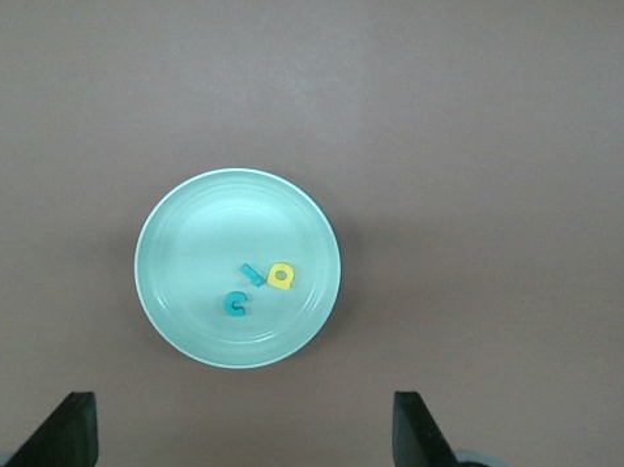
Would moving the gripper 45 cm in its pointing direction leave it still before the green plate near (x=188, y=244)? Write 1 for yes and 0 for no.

0

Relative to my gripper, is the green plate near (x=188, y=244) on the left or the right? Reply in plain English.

Left, I think.

